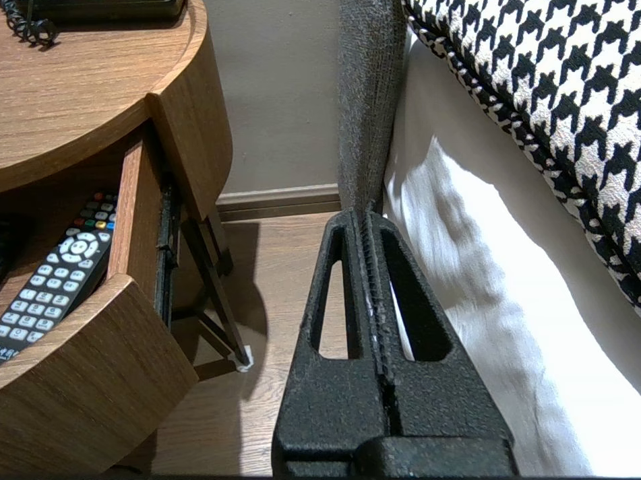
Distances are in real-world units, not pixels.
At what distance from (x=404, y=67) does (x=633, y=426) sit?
0.325m

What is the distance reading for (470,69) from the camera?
289mm

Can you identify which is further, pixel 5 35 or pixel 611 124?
pixel 5 35

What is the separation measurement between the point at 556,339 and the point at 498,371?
6.7 centimetres

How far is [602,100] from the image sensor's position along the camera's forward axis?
0.657 feet

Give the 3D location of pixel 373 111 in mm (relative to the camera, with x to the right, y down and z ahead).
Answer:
(51, -125, 423)

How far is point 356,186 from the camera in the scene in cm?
50.7

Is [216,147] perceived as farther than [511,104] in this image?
Yes

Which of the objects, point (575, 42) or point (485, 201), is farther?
point (485, 201)

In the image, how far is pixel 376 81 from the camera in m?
0.401

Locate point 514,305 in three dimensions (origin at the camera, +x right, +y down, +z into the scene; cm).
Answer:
(13.8, 4.7, 31.0)

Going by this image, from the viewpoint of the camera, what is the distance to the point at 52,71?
1.238ft

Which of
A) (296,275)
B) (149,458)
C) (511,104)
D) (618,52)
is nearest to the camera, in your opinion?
(618,52)

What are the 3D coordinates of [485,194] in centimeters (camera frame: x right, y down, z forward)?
(12.3, -3.4, 32.5)

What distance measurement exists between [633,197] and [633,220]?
0.033ft

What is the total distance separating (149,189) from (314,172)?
2.183ft

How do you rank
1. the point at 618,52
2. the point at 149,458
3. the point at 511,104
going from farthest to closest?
the point at 149,458 > the point at 511,104 > the point at 618,52

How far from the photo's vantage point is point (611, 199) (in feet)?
0.658

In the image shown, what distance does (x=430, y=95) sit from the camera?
0.370 metres

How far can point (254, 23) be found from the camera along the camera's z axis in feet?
2.356

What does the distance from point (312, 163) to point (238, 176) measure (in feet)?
0.561

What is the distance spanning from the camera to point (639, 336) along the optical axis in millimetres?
226

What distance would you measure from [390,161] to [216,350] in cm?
59.4
